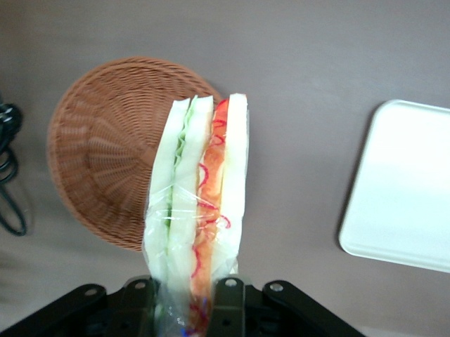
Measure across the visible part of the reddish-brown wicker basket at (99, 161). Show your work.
Physical size: about 27.1 cm
Edges: (77, 218), (161, 60)
Size in the image = sqrt((161 - 77)^2 + (218 - 60)^2) = 179 px
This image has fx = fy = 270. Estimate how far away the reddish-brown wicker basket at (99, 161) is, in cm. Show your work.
Distance from the camera = focal length * physical size / size in the image = 270 * 27.1 / 179 = 40.9 cm
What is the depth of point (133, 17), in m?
0.410
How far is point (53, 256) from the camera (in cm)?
50.4
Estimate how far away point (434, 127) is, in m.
0.427
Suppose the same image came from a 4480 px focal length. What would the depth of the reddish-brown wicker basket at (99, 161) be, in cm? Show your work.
Distance from the camera = focal length * physical size / size in the image = 4480 * 27.1 / 179 = 678.3 cm
